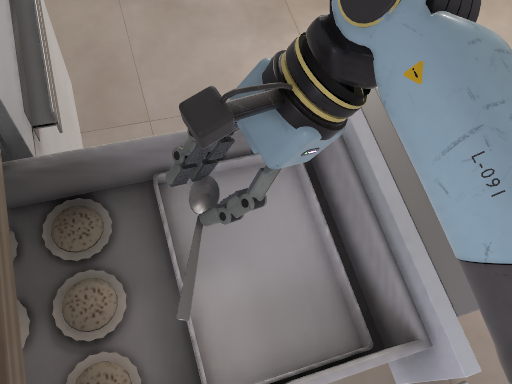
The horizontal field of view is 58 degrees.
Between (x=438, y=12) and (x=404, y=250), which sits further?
(x=404, y=250)

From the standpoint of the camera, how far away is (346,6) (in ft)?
0.833

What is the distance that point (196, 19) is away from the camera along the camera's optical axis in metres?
1.636

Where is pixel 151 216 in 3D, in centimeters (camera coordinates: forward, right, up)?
(53.1, -12.0, -2.8)

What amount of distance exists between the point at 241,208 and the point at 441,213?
0.176m

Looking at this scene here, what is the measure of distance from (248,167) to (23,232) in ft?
0.867

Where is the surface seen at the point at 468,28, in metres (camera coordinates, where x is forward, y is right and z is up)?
(0.224, 0.103, 0.080)

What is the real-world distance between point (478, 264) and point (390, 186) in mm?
254

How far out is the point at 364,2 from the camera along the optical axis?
0.803ft

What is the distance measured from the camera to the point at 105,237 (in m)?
0.506

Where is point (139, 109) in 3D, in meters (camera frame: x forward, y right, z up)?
(1.445, -0.365, 0.258)

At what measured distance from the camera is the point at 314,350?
49.1 centimetres

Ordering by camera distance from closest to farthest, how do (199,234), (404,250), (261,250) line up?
(199,234) → (404,250) → (261,250)

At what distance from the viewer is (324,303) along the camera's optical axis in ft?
1.688

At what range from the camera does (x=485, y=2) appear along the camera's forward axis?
1912 mm

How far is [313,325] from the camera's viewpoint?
502 mm

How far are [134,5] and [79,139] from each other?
2.298 ft

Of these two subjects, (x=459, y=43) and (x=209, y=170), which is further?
(x=209, y=170)

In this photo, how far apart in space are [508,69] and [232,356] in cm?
37.2

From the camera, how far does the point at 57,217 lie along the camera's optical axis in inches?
19.82

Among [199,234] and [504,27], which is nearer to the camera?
[199,234]

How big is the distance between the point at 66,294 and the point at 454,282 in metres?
0.382

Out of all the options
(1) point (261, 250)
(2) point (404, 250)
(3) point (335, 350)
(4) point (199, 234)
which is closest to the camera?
(4) point (199, 234)
